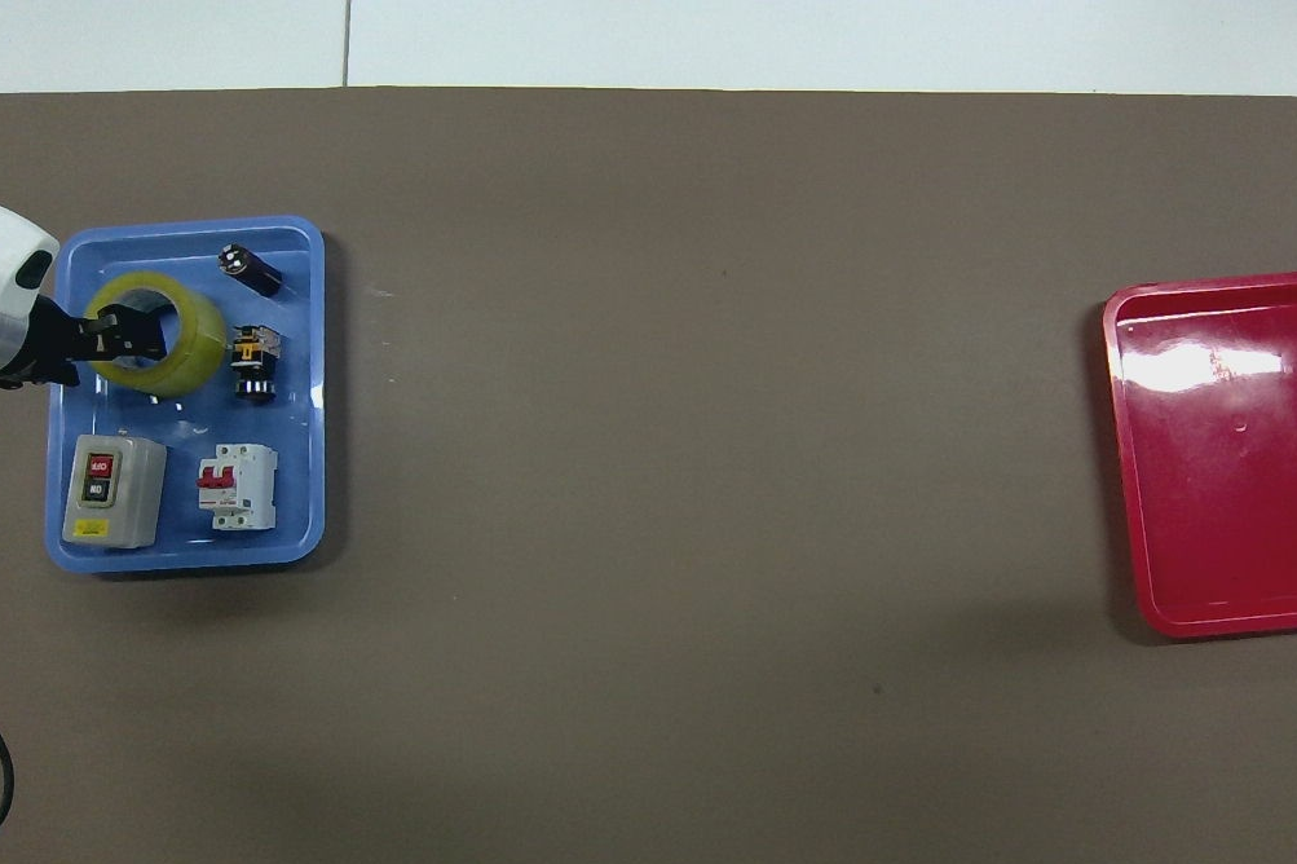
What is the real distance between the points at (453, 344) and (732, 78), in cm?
39.1
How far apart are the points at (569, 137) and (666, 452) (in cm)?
33.3
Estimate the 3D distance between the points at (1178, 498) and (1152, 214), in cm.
28.5
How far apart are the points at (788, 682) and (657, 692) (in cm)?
12.4
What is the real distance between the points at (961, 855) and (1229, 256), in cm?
63.8
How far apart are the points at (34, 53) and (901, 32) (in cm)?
89.7
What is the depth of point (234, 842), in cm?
80.9
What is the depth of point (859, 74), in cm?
90.4
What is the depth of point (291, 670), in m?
0.829
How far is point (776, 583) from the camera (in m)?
0.843
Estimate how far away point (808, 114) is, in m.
0.891
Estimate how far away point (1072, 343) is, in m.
0.871
